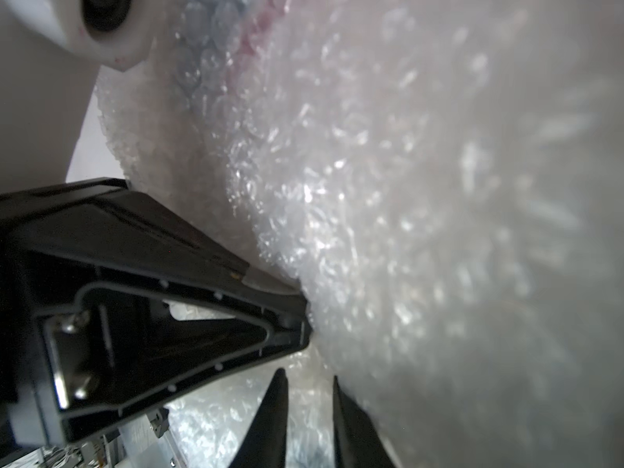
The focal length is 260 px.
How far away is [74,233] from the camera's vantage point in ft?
0.23

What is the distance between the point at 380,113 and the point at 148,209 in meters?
0.08

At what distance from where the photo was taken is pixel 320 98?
6.4 centimetres

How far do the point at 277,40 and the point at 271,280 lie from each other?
0.07 m

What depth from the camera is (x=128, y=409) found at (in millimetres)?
83

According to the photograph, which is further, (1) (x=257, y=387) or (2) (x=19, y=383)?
(1) (x=257, y=387)

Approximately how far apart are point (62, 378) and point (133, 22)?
0.10m

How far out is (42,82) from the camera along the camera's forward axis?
7.1 cm

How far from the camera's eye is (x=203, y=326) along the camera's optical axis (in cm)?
10.0

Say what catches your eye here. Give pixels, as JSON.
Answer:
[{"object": "bubble wrap", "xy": [385, 203]}]

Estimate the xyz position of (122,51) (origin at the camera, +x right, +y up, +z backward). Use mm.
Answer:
(-55, 50, -76)

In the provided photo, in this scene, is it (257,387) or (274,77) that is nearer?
(274,77)

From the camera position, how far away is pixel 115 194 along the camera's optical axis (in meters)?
0.09

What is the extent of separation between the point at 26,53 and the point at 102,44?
17 millimetres

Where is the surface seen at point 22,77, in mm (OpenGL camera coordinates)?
(-74, 37, -66)

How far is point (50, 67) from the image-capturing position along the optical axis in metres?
0.07

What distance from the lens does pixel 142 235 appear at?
8.1 cm
